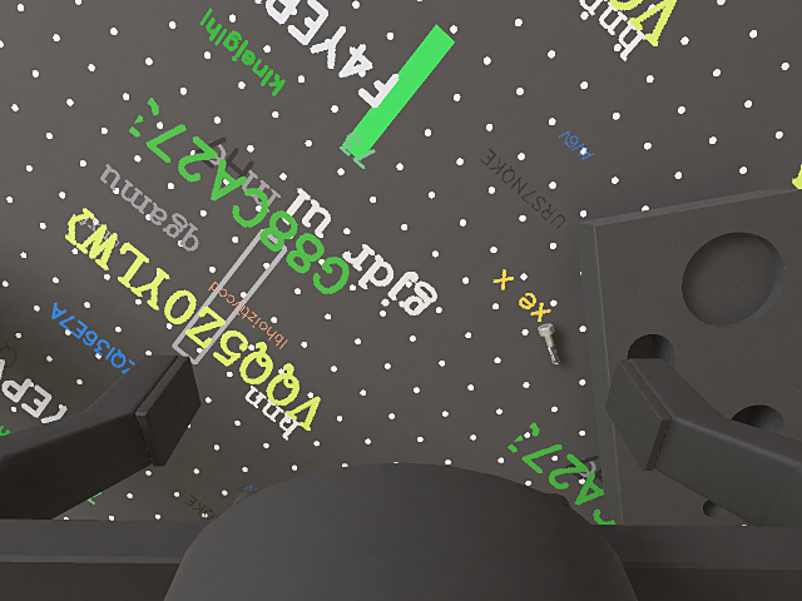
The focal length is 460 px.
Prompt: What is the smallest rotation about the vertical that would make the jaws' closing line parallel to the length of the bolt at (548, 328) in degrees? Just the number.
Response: 69

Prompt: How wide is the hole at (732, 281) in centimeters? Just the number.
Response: 4

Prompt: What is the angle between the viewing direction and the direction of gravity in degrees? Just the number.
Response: 13

